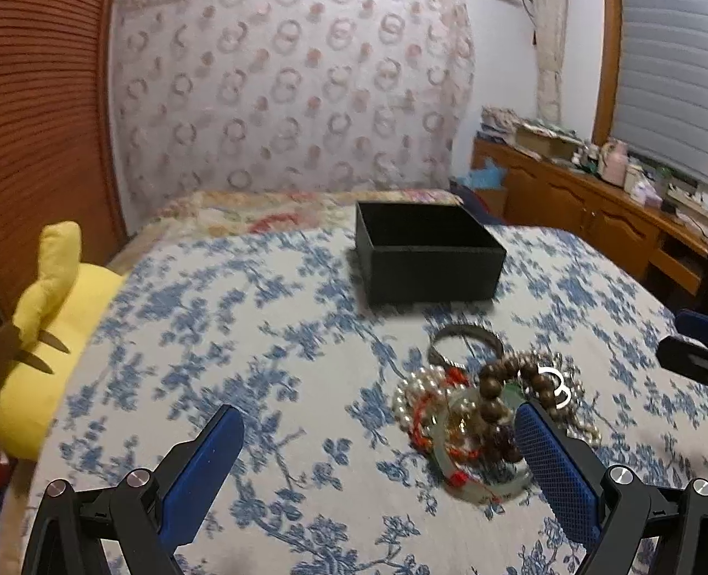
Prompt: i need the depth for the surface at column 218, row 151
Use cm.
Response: 188.0 cm

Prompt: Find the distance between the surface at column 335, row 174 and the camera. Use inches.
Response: 84.6 in

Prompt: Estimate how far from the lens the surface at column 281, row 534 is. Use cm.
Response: 13.7 cm

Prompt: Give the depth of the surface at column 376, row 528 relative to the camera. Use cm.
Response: 14.1 cm

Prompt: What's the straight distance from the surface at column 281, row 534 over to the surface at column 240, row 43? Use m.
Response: 2.232 m

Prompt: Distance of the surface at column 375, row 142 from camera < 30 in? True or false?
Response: False

